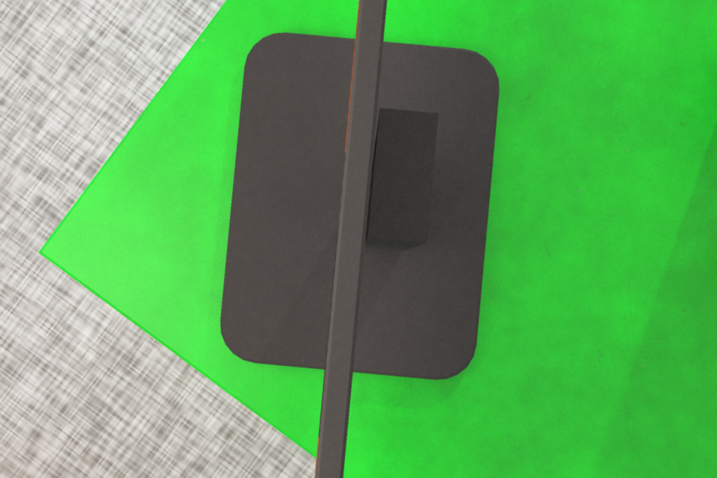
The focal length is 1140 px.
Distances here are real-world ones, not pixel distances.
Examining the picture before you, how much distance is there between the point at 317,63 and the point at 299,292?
15.2cm

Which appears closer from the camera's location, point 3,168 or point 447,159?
point 447,159

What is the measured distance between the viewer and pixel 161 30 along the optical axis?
1386 millimetres

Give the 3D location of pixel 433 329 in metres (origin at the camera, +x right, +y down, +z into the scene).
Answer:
(0.049, 0.060, 0.747)

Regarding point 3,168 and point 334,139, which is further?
point 3,168

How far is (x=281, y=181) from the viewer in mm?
750

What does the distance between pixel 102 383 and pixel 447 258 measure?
74.6 centimetres

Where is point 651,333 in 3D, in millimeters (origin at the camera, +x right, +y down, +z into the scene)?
(195, 63, 757)

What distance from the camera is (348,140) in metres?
0.332

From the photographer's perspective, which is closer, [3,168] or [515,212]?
[515,212]

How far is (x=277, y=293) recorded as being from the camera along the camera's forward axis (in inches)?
29.44

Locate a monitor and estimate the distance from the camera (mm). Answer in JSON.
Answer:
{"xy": [302, 207], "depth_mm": 749}

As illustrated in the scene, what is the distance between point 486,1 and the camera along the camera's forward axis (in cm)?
76.2

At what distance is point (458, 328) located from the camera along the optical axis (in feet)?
2.452

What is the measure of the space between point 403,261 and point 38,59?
2.619 ft

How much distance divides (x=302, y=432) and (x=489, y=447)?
125 mm

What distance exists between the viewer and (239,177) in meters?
0.750

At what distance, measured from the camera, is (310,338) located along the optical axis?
0.747 metres
